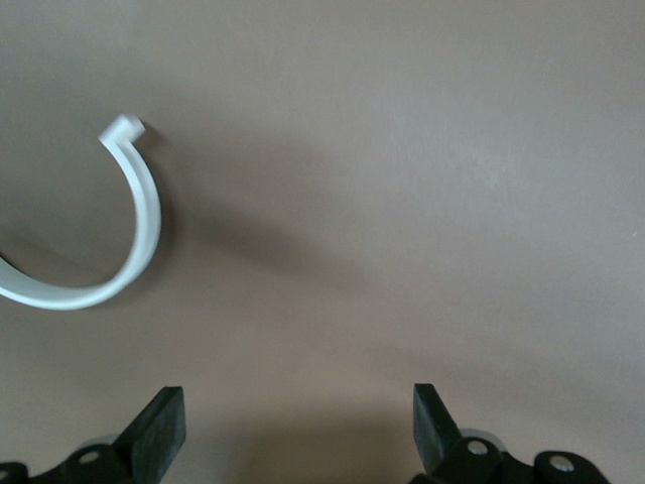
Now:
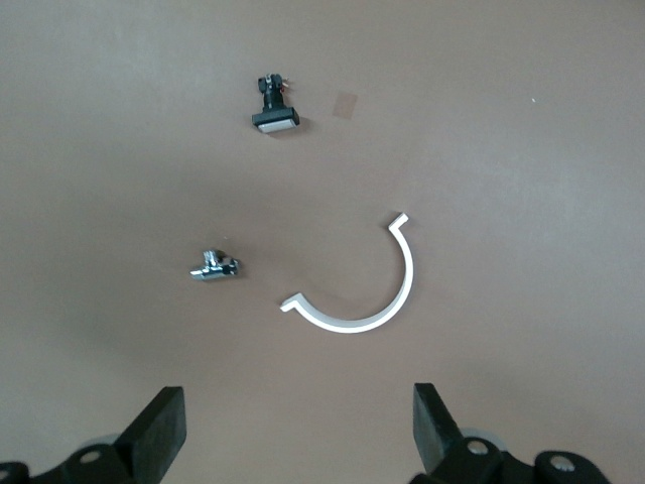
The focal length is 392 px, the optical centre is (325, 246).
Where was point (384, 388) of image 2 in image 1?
[138, 386]
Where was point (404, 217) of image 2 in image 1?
[128, 123]
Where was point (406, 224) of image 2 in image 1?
[145, 137]
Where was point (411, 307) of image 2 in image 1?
[167, 265]
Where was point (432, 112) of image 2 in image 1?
out of view
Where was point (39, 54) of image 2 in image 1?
out of view
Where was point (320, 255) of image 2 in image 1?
[12, 184]
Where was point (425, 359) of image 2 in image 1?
[193, 345]
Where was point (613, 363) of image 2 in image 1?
[450, 350]
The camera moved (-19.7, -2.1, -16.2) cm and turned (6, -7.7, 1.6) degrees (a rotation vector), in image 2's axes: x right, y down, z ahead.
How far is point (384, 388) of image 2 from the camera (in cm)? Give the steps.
In image 1: (138, 386)
Lens distortion: small
With the camera's turn undone = (138, 386) rotated by (-6, 7.7, -1.6) degrees = (197, 430)
Parallax in x = 197 - 384 = -187 px
Pixels from centre = 197 - 325 = -128 px
Depth = (focal length * move right - pixels from centre * move ahead) / parallax = (392 * (-19.7) - (-128) * (-16.2)) / (-187) = (-7722.4 - 2073.6) / (-187) = -9796 / (-187) = 52.4 cm
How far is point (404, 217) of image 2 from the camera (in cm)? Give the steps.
In image 1: (128, 123)
Lens distortion: small
With the camera's turn undone = (128, 123) rotated by (-6, 7.7, -1.6) degrees = (192, 177)
Parallax in x = 192 - 404 = -212 px
Pixels from centre = 192 - 325 = -133 px
Depth = (focal length * move right - pixels from centre * move ahead) / parallax = (392 * (-19.7) - (-133) * (-16.2)) / (-212) = (-7722.4 - 2154.6) / (-212) = -9877 / (-212) = 46.6 cm
